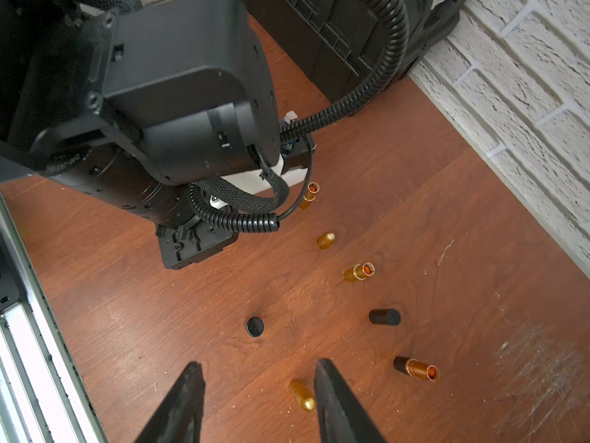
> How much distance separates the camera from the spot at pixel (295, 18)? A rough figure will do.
44 cm.
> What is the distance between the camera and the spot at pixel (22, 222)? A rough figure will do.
33 cm.
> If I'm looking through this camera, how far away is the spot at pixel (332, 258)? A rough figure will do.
42 cm.
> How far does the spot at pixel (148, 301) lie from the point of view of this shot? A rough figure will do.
34 cm.
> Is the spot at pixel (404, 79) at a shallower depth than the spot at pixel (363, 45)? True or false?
False.
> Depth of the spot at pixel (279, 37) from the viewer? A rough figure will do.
50 cm.
